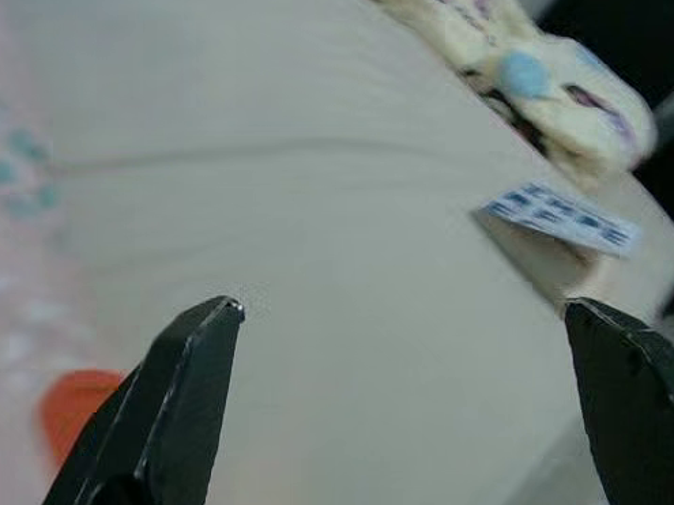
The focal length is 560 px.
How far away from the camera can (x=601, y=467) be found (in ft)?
0.30

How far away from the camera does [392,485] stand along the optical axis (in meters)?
0.34

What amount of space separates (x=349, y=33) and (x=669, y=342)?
0.86 meters

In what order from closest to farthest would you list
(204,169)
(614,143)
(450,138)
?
(204,169) → (450,138) → (614,143)

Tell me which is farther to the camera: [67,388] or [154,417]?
[67,388]

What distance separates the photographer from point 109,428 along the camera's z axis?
73 millimetres

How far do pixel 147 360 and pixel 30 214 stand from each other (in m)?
0.18

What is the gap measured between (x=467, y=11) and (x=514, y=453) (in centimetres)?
100.7

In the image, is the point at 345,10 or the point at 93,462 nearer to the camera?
the point at 93,462

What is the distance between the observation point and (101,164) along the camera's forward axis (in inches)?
14.97

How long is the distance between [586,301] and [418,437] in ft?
0.97

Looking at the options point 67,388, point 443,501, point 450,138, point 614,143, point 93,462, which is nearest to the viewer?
point 93,462

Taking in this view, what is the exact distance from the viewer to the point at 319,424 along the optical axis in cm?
33.7

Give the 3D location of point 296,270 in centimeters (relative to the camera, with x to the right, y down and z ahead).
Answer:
(-3.0, 1.4, 41.8)

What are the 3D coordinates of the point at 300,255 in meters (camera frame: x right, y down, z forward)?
(-0.028, 0.003, 0.432)

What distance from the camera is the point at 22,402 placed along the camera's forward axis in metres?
0.17

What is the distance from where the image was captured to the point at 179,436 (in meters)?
0.08

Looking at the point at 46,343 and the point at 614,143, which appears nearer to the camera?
the point at 46,343

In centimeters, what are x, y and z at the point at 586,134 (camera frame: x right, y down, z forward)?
(45.0, -21.3, 97.3)

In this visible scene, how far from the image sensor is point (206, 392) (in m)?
0.09

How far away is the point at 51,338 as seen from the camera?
0.18 metres

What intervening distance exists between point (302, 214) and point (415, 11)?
731mm

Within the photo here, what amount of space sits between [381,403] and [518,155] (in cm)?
61.4
